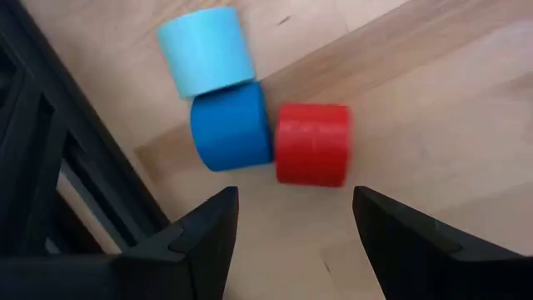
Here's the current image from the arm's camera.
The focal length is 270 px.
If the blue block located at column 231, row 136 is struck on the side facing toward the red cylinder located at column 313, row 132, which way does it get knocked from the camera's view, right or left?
left
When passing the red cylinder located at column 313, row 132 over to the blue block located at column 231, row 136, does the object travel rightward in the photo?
no
